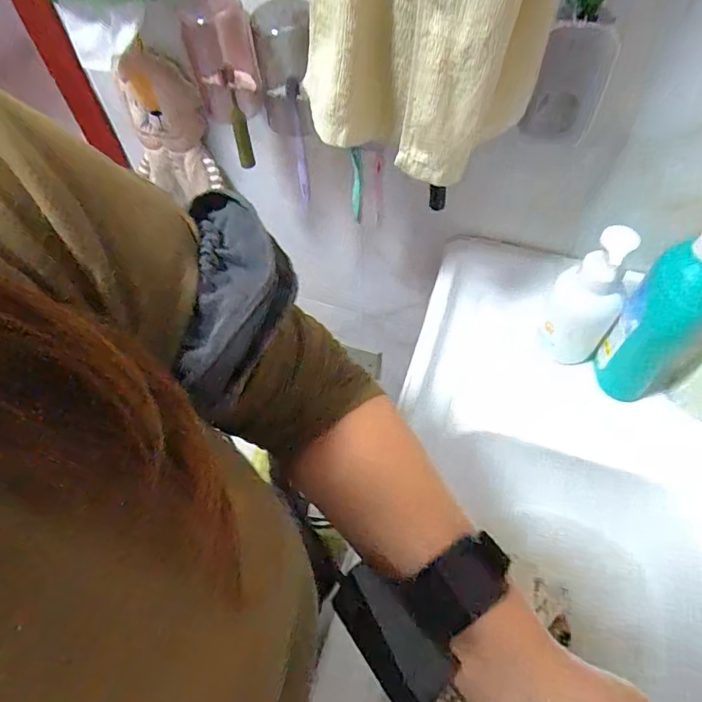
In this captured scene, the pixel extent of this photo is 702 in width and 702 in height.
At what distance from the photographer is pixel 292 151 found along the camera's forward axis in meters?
0.59

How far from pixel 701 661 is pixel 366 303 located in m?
0.67

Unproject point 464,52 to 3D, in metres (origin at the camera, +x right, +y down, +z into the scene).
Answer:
(0.085, -0.224, 0.358)

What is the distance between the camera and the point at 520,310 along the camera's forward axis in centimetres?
66.8

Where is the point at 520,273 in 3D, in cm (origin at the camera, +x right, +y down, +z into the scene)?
(23.2, -10.8, 66.8)

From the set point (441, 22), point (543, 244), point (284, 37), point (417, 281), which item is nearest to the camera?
point (441, 22)

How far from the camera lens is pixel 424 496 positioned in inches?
11.42

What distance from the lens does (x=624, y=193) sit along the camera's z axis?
61.9cm

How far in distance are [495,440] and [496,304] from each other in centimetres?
18.9

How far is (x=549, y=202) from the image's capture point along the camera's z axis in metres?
0.67

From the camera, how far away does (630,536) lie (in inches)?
23.91

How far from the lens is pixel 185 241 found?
23.5 centimetres

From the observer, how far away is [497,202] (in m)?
0.69

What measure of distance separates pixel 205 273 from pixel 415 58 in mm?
261

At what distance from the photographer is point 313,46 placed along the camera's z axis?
16.73 inches

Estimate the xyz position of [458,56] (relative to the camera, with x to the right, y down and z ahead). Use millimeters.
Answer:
(81, -223, 361)

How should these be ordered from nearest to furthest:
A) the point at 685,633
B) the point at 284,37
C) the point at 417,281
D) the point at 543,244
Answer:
the point at 284,37
the point at 685,633
the point at 543,244
the point at 417,281

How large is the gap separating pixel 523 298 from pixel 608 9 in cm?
34.7

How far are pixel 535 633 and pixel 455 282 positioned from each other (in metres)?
0.51

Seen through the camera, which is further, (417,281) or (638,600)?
(417,281)

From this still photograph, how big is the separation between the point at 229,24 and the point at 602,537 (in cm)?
73.8

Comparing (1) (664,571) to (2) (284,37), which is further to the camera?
(1) (664,571)

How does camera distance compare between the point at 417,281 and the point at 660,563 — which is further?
the point at 417,281
